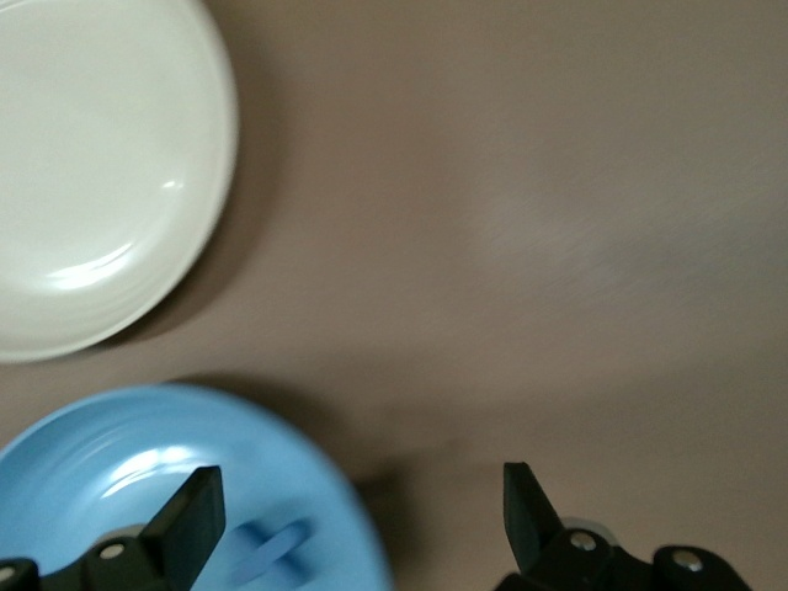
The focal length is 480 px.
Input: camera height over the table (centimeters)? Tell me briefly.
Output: It's 22.1 cm up.
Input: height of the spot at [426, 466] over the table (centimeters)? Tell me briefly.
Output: Its height is 0.0 cm.
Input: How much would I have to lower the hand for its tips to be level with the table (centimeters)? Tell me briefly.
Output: The drop is 5.5 cm.
